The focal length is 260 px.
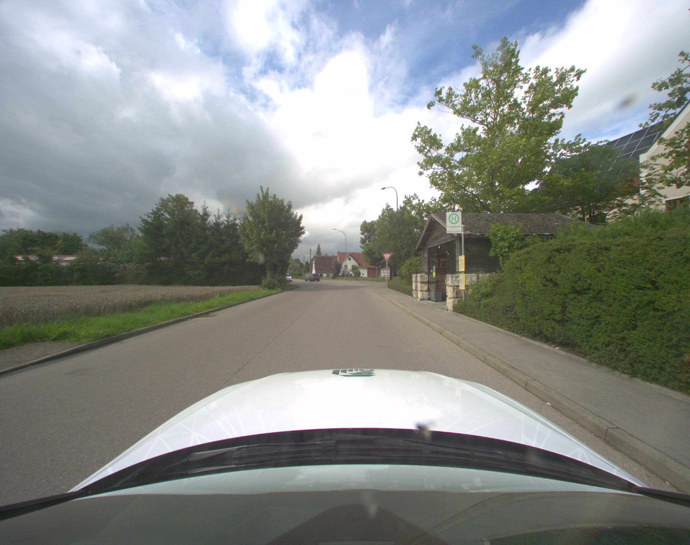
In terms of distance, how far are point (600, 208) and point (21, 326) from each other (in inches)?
1066

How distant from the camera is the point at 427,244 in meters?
12.8

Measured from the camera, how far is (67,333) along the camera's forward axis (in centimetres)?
595

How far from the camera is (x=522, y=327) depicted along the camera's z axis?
17.0ft

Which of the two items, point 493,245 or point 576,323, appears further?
point 493,245

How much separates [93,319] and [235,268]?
823 inches

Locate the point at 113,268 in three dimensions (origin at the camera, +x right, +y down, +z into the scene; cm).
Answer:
(-2390, -29, 2610)

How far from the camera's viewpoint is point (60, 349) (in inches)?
209

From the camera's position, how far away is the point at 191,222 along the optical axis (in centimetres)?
2782

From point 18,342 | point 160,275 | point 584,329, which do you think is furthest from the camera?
point 160,275

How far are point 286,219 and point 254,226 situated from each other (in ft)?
10.3

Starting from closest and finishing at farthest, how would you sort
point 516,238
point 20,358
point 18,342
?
point 20,358 < point 18,342 < point 516,238

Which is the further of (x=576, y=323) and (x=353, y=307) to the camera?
(x=353, y=307)

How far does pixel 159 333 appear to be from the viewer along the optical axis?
716 centimetres

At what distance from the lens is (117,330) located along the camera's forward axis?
6.72 m

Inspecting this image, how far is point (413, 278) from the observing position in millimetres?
13538

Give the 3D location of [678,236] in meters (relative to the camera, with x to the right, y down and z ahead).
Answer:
(3.42, -0.36, 2.68)

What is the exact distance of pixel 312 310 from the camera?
11.1m

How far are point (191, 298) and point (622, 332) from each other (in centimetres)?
1480

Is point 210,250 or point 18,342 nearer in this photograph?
point 18,342

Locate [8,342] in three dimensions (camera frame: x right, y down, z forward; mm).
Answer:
(-6921, 1434, 5228)

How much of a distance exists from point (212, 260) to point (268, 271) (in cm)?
668

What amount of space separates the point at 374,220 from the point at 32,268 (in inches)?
1500
